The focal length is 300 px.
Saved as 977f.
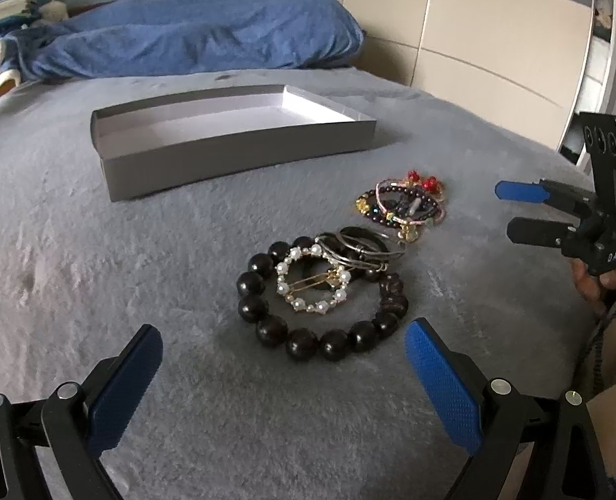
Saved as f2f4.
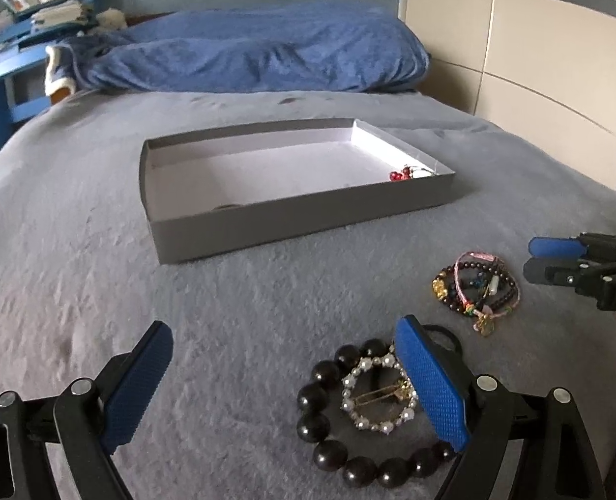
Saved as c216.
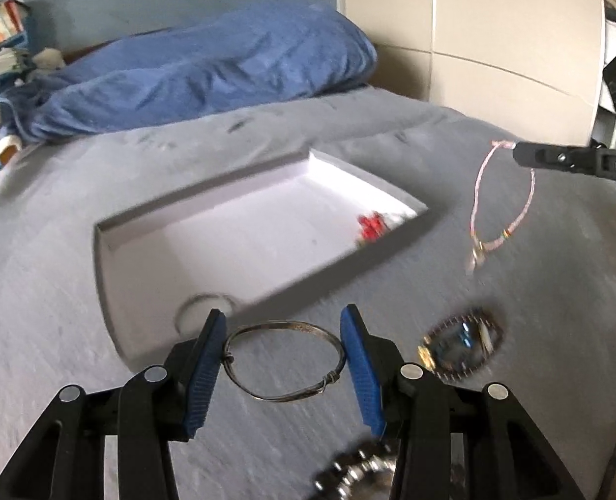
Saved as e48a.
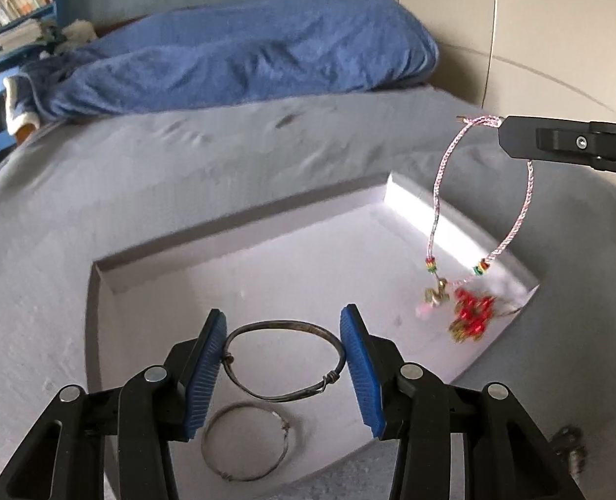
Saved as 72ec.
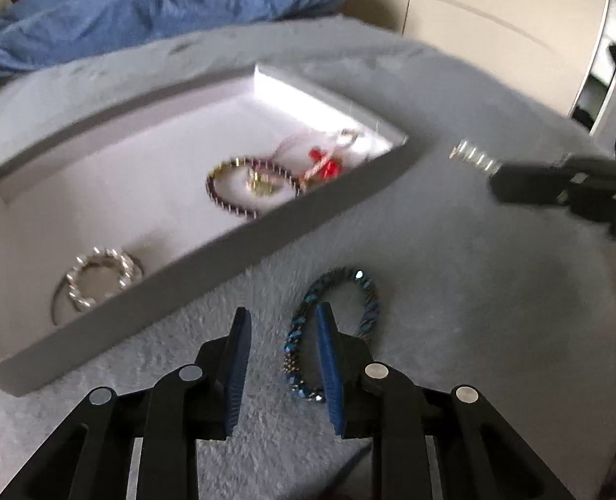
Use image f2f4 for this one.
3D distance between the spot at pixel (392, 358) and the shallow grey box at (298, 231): 12 centimeters
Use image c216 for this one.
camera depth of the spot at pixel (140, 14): 106 centimeters
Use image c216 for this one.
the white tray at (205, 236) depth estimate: 30 centimeters
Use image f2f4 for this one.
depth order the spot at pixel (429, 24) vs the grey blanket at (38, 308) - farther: the spot at pixel (429, 24)
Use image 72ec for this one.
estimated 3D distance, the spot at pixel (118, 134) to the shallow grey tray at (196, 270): 19 centimeters
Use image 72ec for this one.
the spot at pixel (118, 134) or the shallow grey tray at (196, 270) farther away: the spot at pixel (118, 134)
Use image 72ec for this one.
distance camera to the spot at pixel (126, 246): 16 centimeters
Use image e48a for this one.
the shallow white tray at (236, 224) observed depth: 24 centimeters
